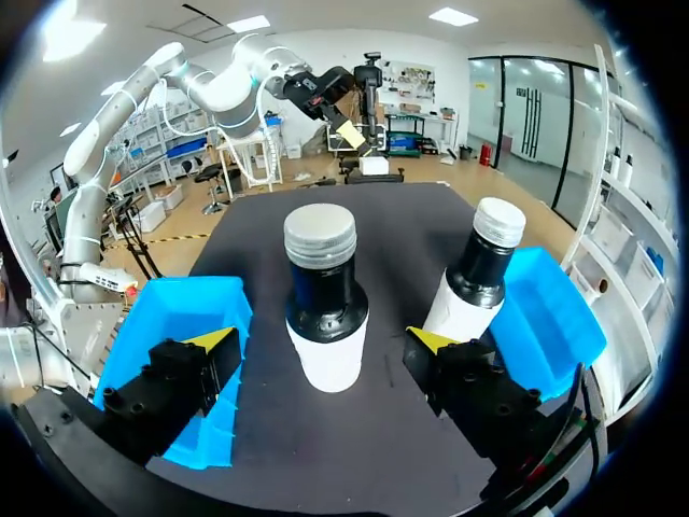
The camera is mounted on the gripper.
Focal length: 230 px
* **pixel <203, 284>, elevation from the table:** 6 centimetres
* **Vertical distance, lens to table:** 26 centimetres
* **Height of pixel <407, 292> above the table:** 0 centimetres
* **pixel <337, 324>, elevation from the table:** 13 centimetres
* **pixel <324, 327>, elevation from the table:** 13 centimetres
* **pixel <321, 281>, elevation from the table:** 17 centimetres
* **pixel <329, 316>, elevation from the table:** 14 centimetres
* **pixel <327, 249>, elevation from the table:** 19 centimetres
